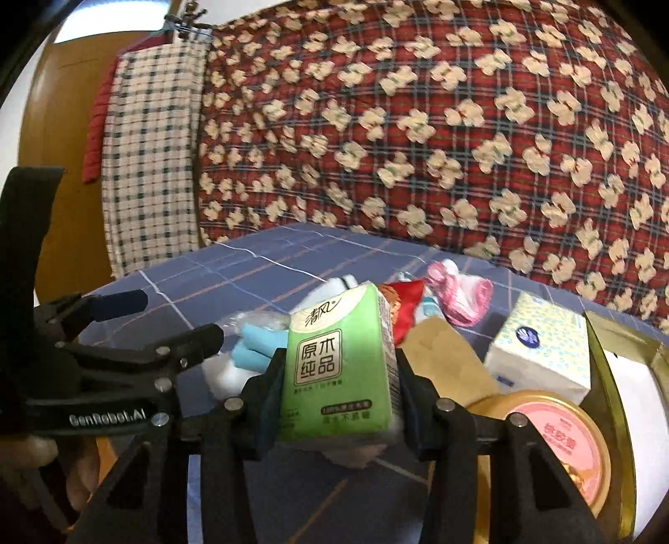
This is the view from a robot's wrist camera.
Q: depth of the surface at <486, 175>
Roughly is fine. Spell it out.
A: three hundred eighty-seven millimetres
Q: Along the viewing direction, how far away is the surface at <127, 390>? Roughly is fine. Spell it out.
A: sixty-six millimetres
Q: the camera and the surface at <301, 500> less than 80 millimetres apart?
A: no
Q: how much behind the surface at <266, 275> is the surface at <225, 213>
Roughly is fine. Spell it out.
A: four hundred sixty-five millimetres
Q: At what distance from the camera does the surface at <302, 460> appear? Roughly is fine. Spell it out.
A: one hundred twenty-eight millimetres
